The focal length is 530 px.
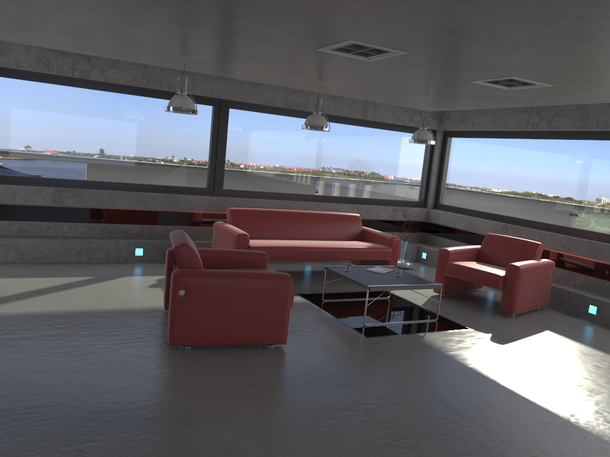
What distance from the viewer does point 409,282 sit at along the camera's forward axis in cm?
599

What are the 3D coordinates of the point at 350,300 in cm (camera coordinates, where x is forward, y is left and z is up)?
(658, -57, -90)

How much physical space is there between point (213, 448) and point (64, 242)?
4924mm

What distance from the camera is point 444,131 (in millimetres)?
9983

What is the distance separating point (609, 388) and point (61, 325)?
4.83 m

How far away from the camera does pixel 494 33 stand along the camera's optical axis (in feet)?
11.5

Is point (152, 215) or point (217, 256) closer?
point (217, 256)

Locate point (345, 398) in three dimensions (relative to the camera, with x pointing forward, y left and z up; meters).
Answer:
(3.84, -0.30, -1.24)

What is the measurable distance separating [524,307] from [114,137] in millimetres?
6001

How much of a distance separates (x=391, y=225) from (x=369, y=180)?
96 centimetres

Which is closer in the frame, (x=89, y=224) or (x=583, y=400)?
(x=583, y=400)

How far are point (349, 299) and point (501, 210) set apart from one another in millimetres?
3692

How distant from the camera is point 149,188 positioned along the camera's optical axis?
7.81 metres

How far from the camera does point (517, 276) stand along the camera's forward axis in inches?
252

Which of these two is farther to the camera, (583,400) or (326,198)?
(326,198)

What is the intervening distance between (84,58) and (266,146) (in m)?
2.94

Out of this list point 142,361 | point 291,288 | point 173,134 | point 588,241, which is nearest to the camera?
point 142,361

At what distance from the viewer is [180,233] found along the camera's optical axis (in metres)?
4.93

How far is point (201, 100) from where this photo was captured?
7941 mm

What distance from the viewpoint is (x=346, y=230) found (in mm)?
8349

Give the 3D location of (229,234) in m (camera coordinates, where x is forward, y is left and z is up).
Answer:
(6.96, 1.00, -0.08)

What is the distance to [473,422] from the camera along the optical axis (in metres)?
3.67

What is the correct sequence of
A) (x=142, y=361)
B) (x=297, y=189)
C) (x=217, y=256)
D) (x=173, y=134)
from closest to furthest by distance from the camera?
(x=142, y=361), (x=217, y=256), (x=173, y=134), (x=297, y=189)
